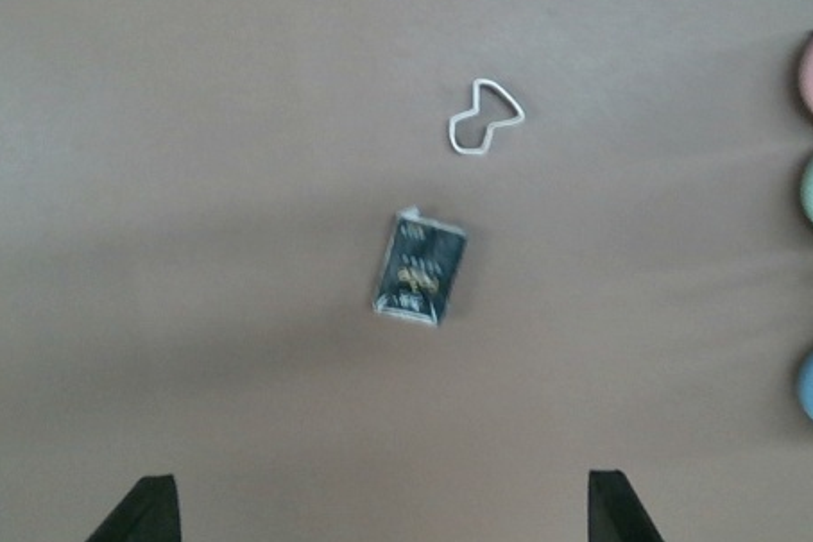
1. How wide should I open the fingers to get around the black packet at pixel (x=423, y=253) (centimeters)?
5.3 cm
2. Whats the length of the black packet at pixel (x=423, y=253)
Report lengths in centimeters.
7.8 cm
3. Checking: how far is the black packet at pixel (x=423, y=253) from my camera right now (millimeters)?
523 mm
